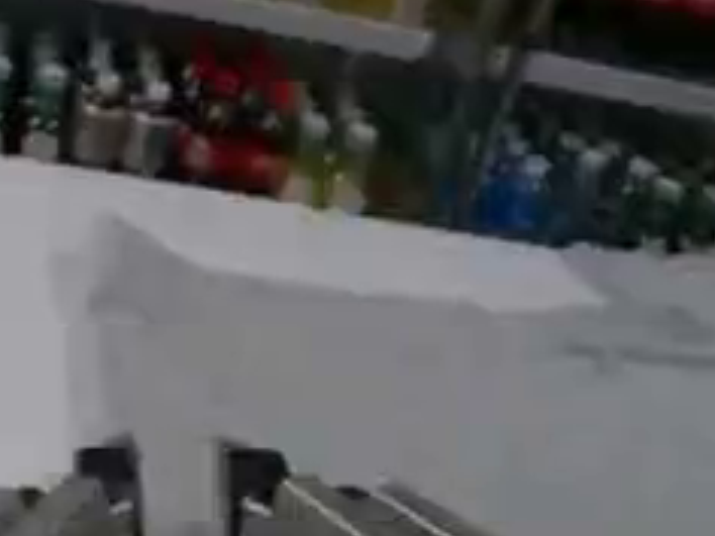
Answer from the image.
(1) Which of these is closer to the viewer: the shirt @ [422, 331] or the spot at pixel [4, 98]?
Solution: The nearer one is the shirt @ [422, 331].
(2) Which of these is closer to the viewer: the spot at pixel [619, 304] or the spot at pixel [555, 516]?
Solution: The nearer one is the spot at pixel [555, 516].
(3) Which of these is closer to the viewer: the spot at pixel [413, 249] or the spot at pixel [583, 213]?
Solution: The nearer one is the spot at pixel [413, 249].
